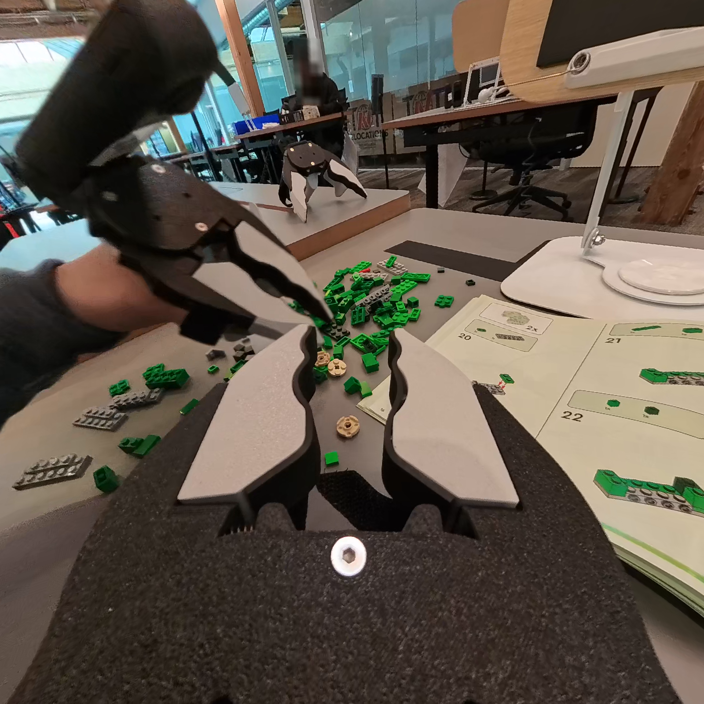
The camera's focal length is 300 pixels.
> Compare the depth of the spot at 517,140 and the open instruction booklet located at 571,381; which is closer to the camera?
open instruction booklet located at 571,381
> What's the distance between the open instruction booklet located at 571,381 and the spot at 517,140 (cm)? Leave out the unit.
212.4
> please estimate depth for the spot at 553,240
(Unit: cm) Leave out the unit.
36.2
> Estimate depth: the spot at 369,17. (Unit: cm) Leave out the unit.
378.3
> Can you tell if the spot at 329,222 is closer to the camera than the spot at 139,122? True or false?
False.
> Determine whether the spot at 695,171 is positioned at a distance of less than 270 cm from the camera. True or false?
True.
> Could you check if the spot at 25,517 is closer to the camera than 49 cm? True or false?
True.
